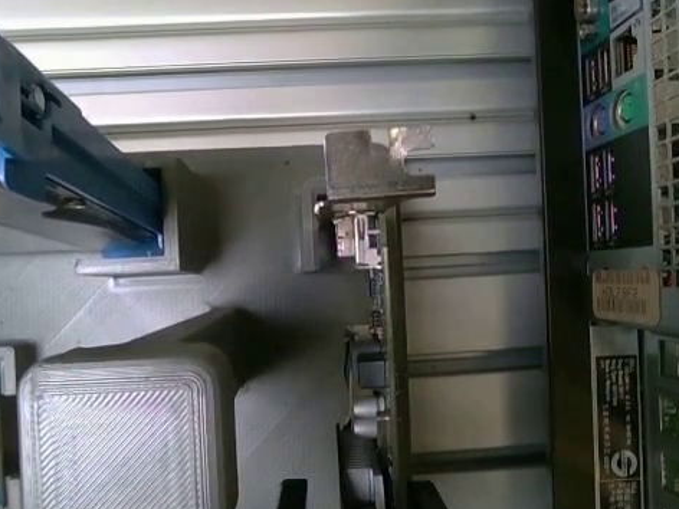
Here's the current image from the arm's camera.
Along the camera's viewing axis, the computer case located at column 661, row 289 is 17.4 cm out.
Along the camera's viewing axis, the spot at column 144, row 124 is 22.2 cm out.
Along the camera's viewing axis, the spot at column 396, row 29 is 23.2 cm out.
Along the camera's viewing axis, the spot at column 534, row 78 is 22.0 cm out.
Along the camera's viewing axis, the spot at column 488, row 472 is 22.6 cm out.
Along the camera's viewing axis, the spot at column 633, row 296 is 18.7 cm out.
The distance from the camera to the spot at column 576, row 375 is 21.3 cm.
The picture puts the spot at column 485, row 394 at a depth of 22.7 cm.
